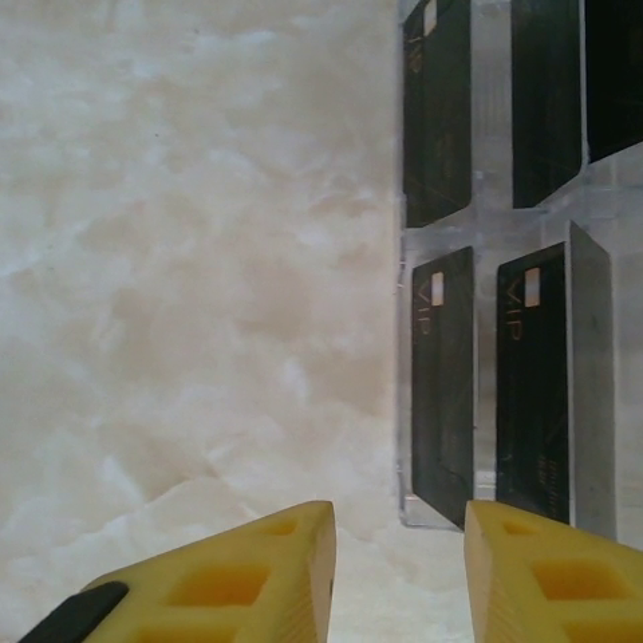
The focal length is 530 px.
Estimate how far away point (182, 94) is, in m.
0.222
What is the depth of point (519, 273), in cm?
15.3
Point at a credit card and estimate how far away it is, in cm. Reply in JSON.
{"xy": [442, 281], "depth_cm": 18.2}
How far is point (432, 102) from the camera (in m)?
0.188
